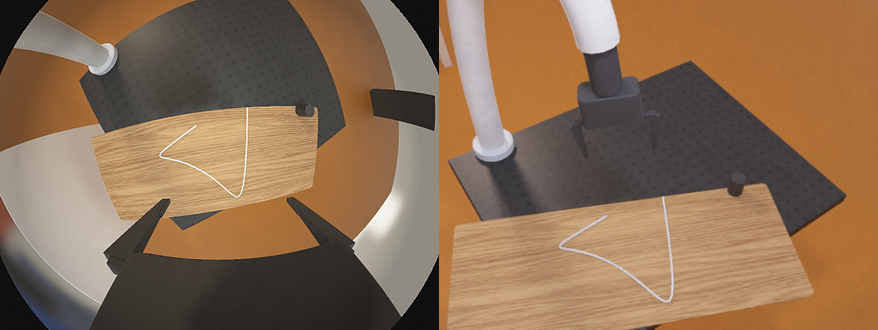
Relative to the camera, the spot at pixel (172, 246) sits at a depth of 152.8 cm.
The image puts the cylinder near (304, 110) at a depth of 31.6 cm.
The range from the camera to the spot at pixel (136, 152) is 33.7 cm.
